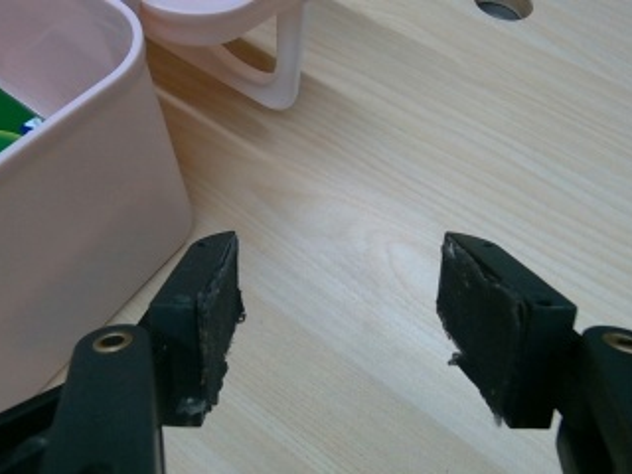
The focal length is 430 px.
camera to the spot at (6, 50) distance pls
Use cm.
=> Depth: 25.1 cm.
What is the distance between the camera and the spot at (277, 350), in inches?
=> Its depth is about 8.6 in.
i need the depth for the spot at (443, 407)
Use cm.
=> Roughly 21.3 cm.
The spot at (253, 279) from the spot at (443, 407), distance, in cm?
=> I get 11.6 cm.
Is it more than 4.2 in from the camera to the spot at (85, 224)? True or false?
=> true
